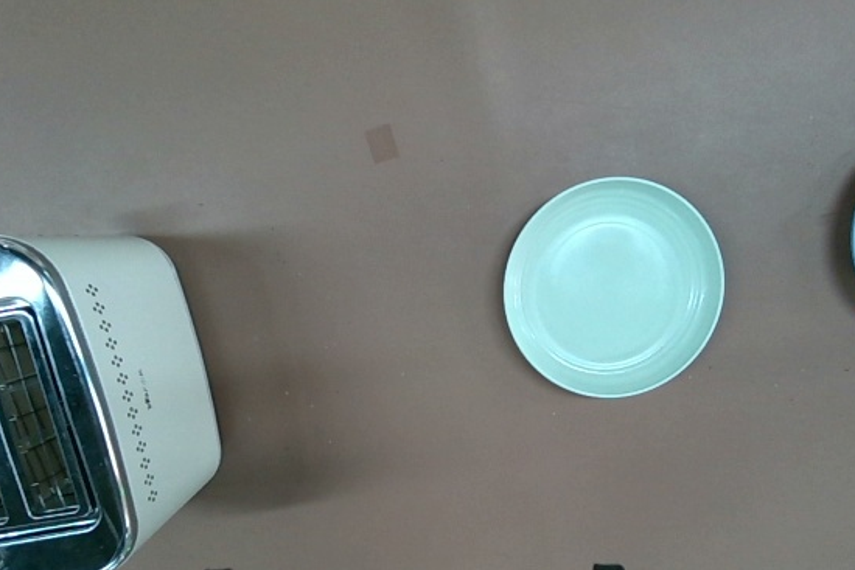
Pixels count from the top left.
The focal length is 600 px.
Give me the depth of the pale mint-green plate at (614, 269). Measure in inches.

22.1 inches

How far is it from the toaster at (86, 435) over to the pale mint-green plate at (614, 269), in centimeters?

45.0 centimeters

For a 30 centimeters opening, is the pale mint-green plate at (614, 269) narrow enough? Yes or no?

yes

